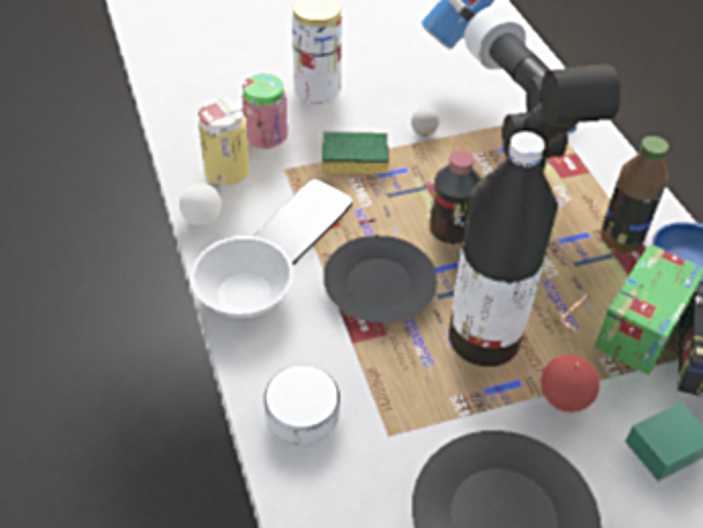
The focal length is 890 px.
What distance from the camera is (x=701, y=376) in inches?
39.91

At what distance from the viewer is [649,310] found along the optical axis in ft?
3.365

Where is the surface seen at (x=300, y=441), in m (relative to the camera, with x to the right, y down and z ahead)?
(-0.056, 0.194, 0.979)

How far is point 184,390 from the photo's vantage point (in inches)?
70.88

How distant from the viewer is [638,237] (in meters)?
1.166

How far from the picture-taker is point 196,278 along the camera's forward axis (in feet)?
3.593

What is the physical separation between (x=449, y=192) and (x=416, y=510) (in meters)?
0.401

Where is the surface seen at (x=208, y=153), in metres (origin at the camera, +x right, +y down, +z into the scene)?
(-0.195, -0.151, 1.207)

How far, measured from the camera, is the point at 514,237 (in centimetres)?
89.1

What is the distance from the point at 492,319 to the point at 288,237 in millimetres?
319

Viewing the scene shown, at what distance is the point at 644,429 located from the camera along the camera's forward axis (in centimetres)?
97.3

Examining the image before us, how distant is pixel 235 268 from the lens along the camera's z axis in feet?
3.742

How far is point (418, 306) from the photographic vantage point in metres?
1.100

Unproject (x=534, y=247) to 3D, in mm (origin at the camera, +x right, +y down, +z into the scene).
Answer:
(186, -17, 909)
